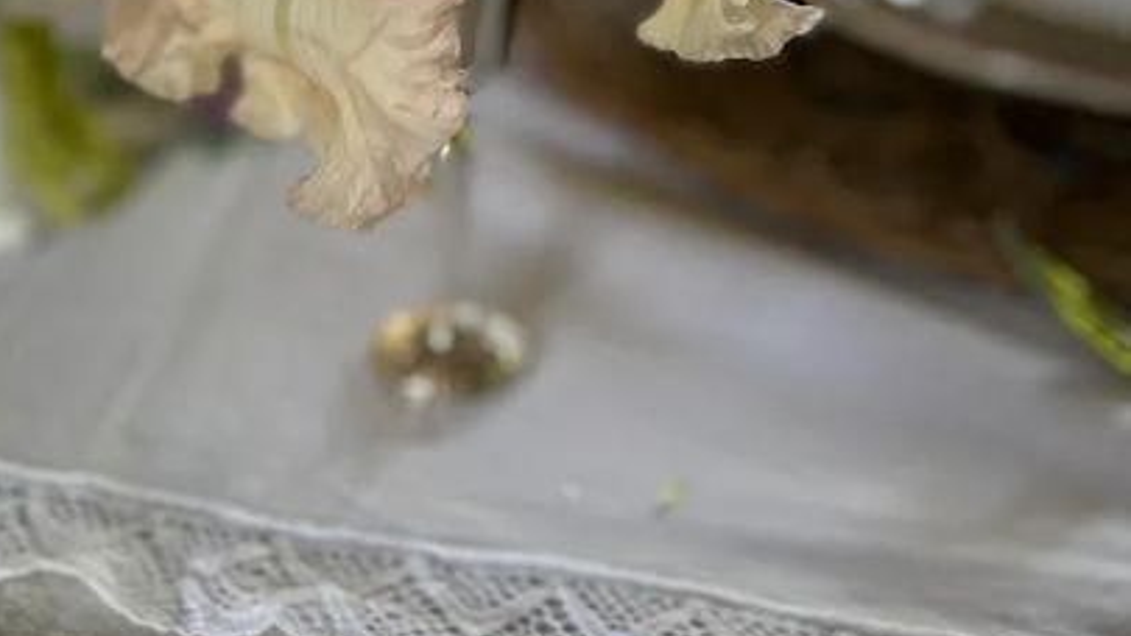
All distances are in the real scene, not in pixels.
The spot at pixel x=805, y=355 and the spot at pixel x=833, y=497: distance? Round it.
Approx. 5 cm.

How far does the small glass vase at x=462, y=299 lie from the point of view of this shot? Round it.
Approx. 58 cm.

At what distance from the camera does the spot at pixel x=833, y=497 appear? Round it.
Approx. 54 cm.

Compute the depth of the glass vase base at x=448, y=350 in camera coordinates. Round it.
Approx. 57 cm.

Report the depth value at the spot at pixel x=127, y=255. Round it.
Approx. 60 cm.

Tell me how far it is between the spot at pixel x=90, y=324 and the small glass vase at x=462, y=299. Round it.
Approx. 8 cm.

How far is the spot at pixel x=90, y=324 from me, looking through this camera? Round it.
Approx. 58 cm.

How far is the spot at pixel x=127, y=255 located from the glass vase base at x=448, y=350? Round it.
Approx. 8 cm.

